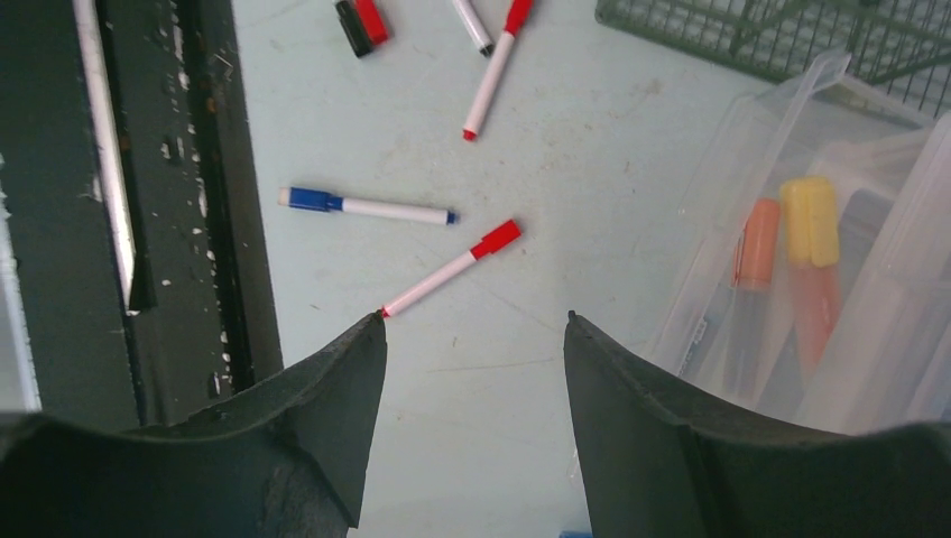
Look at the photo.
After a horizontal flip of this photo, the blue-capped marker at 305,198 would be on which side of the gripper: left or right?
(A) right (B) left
(A) right
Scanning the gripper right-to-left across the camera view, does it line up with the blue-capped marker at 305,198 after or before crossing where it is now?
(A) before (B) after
(B) after
